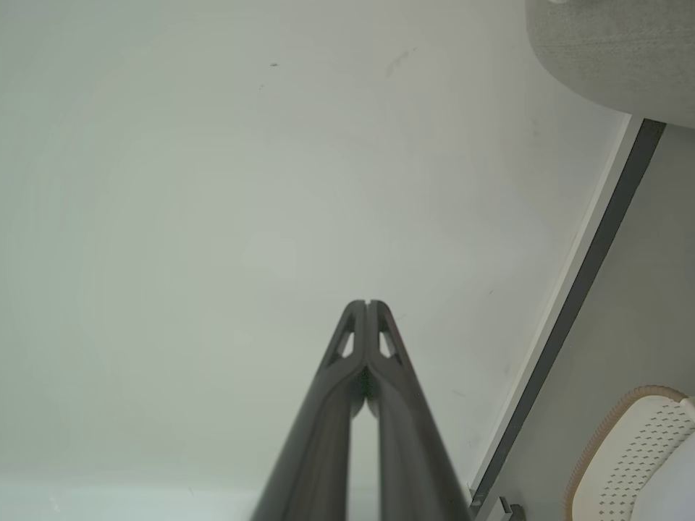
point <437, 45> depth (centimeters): 51.6
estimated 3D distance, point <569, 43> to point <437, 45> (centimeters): 24.3
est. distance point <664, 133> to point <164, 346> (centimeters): 92.1
